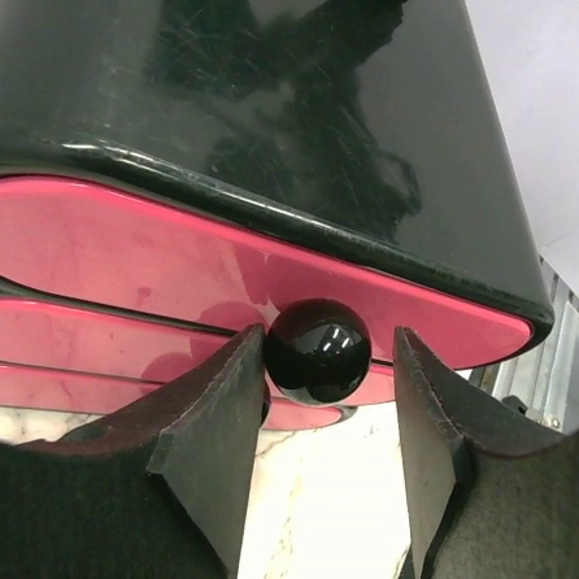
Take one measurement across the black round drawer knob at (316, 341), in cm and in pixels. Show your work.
Real size: about 2.8 cm
Edges: (316, 300), (316, 404)
Size in pixels = 404 - 300 = 104 px
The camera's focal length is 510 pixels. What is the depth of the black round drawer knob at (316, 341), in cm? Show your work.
Distance = focal length * real size / size in pixels = 510 * 2.8 / 104 = 13.7 cm
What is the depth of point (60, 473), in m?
0.05
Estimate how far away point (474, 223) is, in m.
0.17
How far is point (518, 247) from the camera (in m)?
0.18
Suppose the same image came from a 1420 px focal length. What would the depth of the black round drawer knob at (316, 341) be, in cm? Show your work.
Distance = focal length * real size / size in pixels = 1420 * 2.8 / 104 = 38.2 cm
